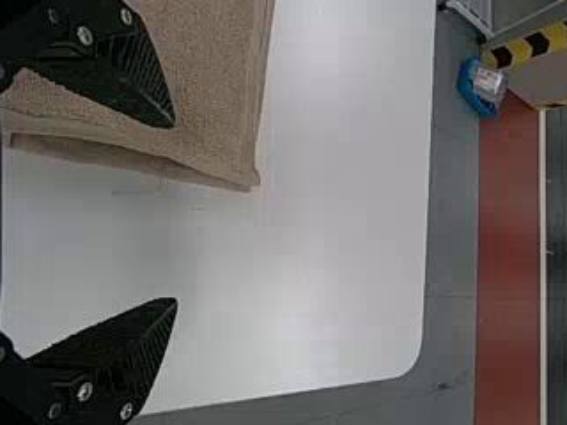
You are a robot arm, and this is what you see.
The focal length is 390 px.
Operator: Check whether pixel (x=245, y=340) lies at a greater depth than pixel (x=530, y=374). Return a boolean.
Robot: False
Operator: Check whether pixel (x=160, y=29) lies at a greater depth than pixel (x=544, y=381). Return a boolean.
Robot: False
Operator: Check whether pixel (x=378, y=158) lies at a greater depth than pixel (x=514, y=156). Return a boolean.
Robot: False
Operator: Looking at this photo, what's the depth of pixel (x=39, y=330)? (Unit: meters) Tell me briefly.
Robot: Maybe 0.228 meters.
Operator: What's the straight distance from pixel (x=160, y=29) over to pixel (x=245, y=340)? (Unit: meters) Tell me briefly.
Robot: Around 0.234 meters.
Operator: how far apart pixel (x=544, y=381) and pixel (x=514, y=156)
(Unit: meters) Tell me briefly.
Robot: Looks like 1.509 meters.
